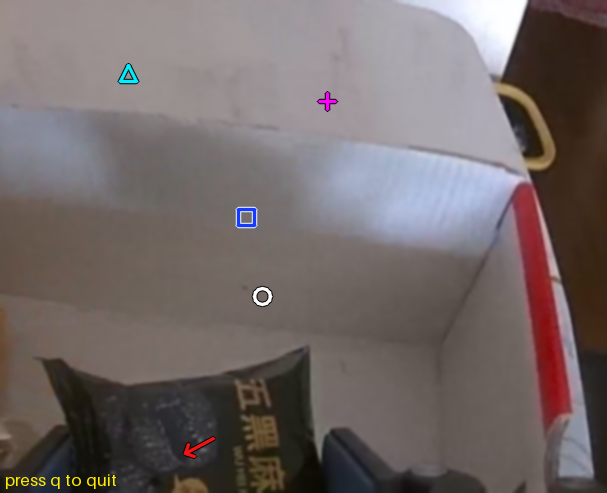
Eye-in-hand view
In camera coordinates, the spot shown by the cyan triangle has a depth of 0.411 m.
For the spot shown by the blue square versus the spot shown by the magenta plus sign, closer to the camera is the spot shown by the blue square.
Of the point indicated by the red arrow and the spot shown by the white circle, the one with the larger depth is the spot shown by the white circle.
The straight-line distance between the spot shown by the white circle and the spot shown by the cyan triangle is 0.205 m.
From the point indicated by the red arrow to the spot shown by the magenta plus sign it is 0.320 m.
